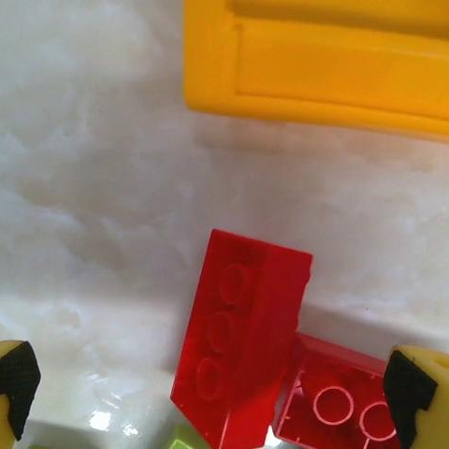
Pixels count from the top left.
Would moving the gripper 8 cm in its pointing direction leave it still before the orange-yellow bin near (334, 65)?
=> Nope.
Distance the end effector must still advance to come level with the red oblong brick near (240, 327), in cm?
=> 1.7 cm.
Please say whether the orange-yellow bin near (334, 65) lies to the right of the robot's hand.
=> Yep.
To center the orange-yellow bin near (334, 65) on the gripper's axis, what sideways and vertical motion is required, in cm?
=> Right: 3.4 cm, up: 6.8 cm.
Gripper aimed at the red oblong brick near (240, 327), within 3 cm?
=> Yep.
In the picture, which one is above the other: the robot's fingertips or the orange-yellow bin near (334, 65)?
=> The orange-yellow bin near (334, 65).
